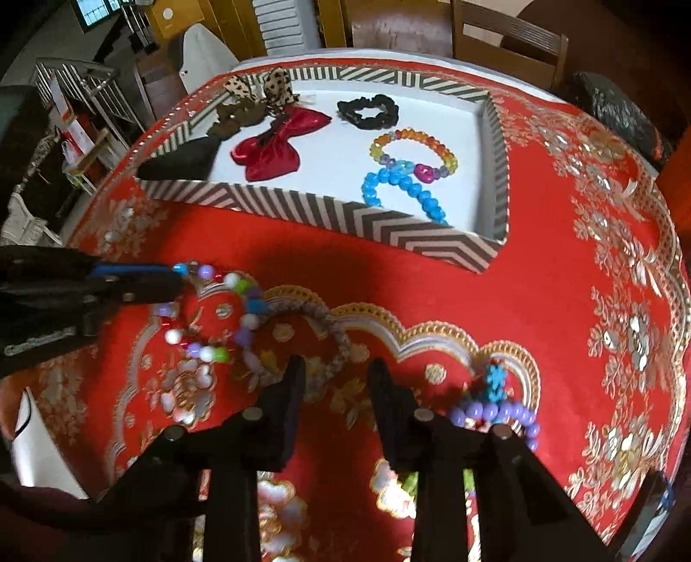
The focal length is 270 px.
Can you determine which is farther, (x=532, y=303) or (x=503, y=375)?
(x=532, y=303)

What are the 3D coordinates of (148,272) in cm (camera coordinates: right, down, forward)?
(-10.6, -1.3, 12.4)

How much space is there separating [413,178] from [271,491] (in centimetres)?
23.4

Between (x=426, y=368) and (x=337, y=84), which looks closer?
(x=426, y=368)

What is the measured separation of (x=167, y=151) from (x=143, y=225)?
0.092 m

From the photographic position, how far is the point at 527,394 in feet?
0.385

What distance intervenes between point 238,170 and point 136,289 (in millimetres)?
157

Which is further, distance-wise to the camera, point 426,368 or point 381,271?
point 381,271

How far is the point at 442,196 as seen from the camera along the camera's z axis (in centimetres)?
17.5

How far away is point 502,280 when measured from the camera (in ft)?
0.481

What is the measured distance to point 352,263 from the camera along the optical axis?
16.5 centimetres

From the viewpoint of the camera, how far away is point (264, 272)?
17.1 centimetres

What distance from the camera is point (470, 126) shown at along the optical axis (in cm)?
21.1

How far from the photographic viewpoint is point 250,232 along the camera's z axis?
186mm

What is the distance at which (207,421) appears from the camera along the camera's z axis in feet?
0.445

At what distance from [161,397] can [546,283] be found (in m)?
0.279

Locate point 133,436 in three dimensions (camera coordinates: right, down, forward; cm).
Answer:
(-14.9, 10.5, 13.3)

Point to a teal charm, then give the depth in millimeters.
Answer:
[496, 378], 109 millimeters
